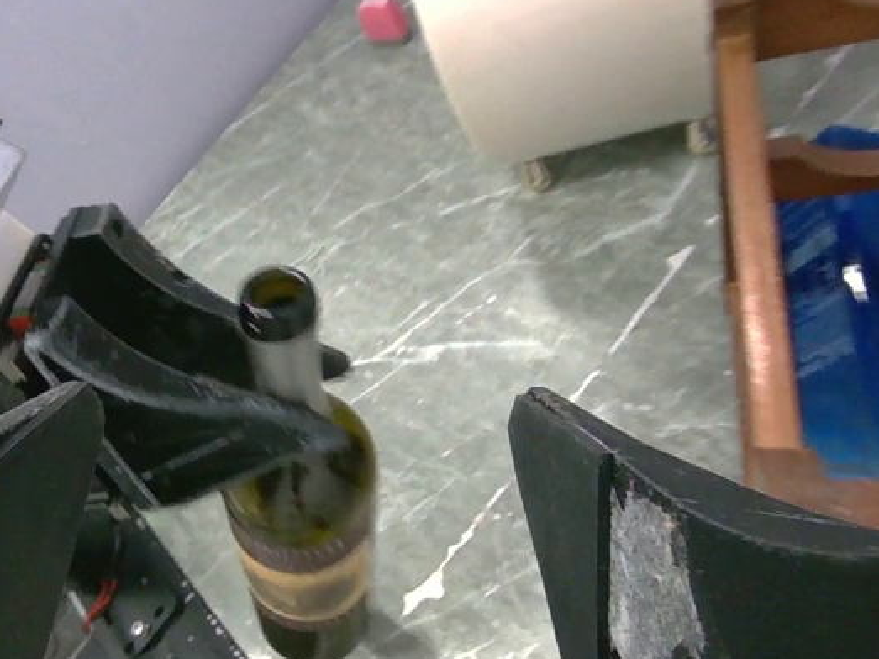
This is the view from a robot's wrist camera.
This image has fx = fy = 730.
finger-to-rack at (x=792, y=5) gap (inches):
10.4
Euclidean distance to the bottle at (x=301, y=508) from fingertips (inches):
6.8
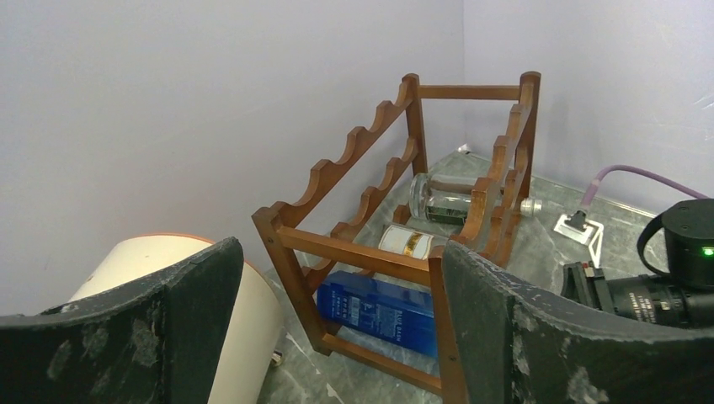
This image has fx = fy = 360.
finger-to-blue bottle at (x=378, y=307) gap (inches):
14.1
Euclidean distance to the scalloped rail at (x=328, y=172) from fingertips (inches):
13.2
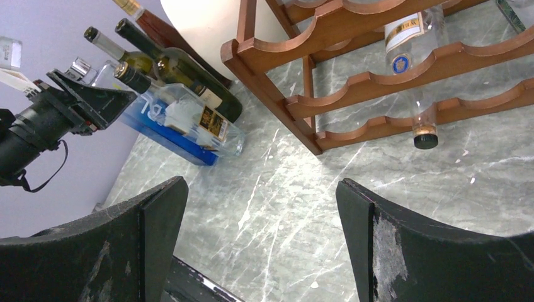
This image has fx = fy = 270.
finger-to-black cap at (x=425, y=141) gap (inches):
11.6
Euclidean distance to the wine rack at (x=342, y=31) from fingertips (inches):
7.4
